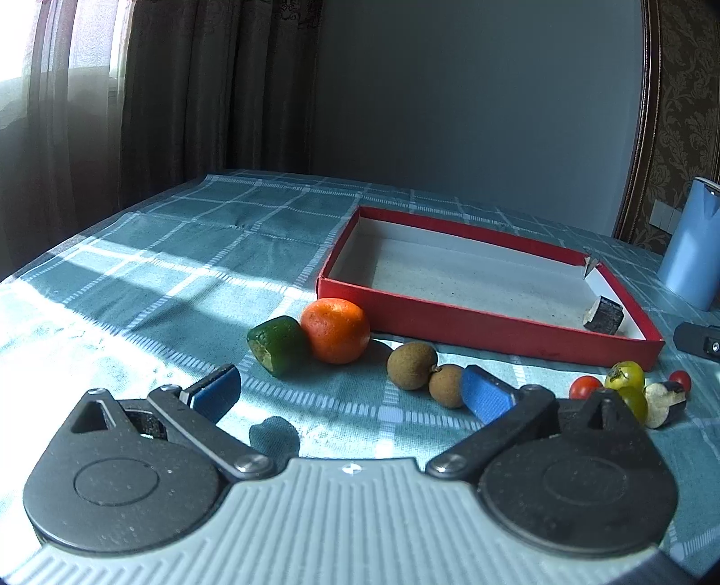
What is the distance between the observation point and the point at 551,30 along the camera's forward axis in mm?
766

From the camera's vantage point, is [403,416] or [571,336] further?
[571,336]

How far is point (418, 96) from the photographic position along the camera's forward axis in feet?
3.577

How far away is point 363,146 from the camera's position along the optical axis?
4.117ft

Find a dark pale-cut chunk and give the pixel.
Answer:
(664, 402)

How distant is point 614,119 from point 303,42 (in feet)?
3.952

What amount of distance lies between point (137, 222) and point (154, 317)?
0.235m

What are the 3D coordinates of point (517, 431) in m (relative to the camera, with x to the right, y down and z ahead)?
(0.041, 0.036, 0.070)

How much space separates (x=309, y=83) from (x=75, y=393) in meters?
1.362

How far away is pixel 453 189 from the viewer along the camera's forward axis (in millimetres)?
1195

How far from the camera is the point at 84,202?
0.592 m

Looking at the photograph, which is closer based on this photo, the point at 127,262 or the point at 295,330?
the point at 295,330

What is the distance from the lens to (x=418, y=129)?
45.07 inches

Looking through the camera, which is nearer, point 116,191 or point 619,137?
point 116,191

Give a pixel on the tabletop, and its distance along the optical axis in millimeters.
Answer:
(135, 288), 243 millimeters

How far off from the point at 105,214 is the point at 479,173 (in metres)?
1.201

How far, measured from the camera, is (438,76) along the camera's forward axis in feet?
3.368

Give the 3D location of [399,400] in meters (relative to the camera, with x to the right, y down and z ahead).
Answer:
(0.028, 0.066, 0.183)

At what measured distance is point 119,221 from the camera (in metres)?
0.372
